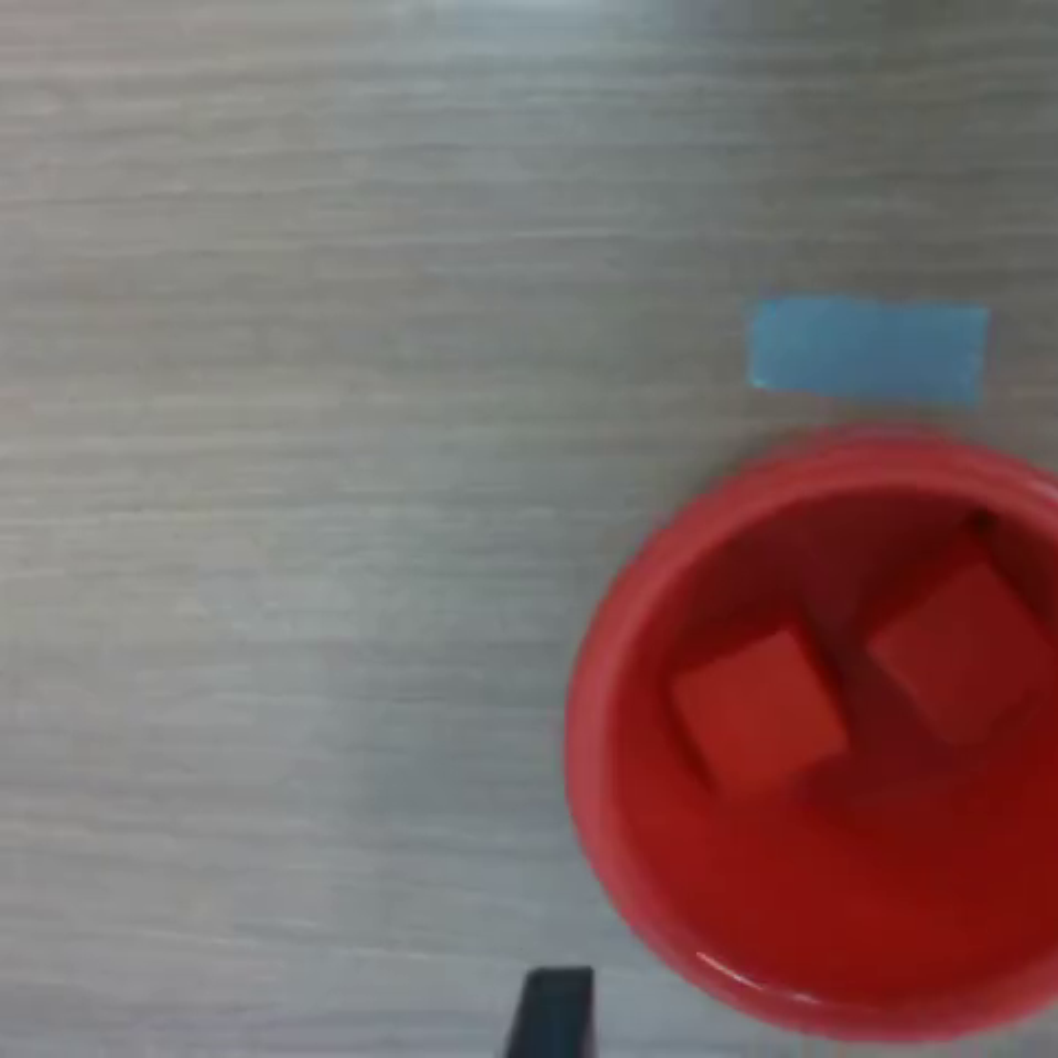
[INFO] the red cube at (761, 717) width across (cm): 3
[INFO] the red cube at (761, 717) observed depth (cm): 25
